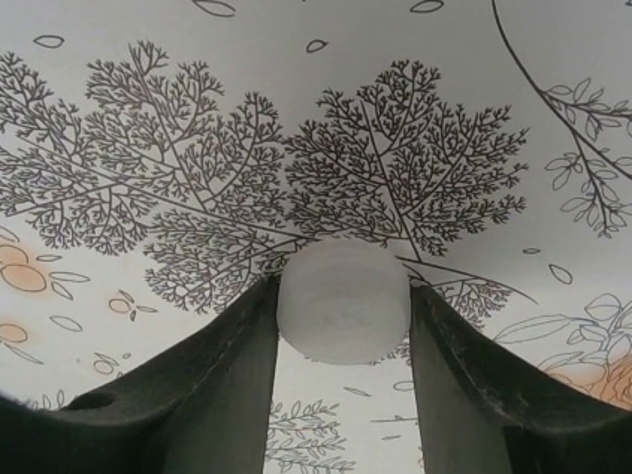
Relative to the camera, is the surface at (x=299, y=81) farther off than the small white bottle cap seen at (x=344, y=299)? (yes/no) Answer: No.
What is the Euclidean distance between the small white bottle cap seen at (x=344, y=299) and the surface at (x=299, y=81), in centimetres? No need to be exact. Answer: Estimated: 5 centimetres.
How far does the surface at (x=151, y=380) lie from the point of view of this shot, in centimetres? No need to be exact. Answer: Estimated at 9 centimetres.
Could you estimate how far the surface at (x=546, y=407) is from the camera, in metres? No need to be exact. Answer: It's 0.07 metres away.
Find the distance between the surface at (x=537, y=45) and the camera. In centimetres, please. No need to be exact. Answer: The depth is 11 centimetres.
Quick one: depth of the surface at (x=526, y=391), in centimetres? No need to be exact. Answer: The depth is 8 centimetres.
